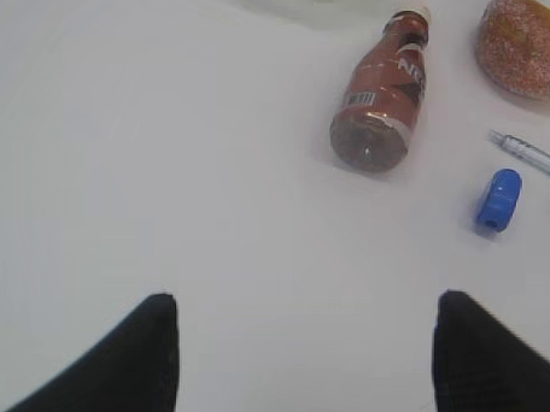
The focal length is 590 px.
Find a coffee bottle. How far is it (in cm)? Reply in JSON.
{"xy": [381, 93], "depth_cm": 40.9}
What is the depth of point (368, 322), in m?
0.367
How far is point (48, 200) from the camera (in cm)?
40.6
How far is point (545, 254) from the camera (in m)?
0.405
